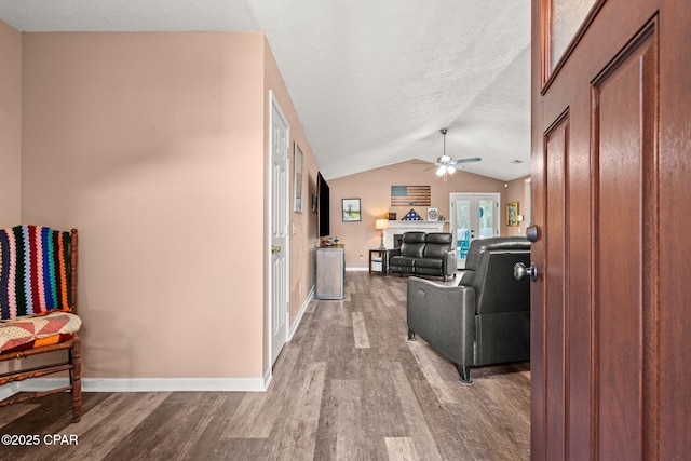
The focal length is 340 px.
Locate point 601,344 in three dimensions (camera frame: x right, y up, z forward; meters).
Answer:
(0.48, -0.21, 0.63)

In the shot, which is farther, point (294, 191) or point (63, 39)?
point (294, 191)

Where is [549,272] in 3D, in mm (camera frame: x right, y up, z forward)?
(557, -115, 918)

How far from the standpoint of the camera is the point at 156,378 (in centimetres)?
206

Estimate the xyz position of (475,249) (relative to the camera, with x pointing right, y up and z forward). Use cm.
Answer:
(87, -13, 225)

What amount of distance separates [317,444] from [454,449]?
0.61 meters

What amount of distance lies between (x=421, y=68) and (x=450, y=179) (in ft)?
19.8

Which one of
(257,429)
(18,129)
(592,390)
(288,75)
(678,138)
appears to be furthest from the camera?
(288,75)

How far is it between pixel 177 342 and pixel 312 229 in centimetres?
309

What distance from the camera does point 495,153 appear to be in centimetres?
694

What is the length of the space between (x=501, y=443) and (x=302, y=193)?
3009 millimetres

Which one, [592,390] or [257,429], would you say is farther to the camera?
[257,429]

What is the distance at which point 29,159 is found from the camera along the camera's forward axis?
6.78 feet

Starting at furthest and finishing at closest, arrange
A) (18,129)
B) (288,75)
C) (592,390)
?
(288,75) > (18,129) > (592,390)

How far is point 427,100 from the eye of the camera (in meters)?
4.09

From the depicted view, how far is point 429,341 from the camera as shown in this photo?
252 centimetres

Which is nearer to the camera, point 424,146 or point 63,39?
point 63,39

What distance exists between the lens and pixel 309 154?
15.1 ft

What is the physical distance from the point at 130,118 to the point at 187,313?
126cm

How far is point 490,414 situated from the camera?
5.83 ft

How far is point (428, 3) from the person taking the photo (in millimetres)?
2127

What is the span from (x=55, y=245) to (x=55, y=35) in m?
1.30

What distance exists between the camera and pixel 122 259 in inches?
82.1
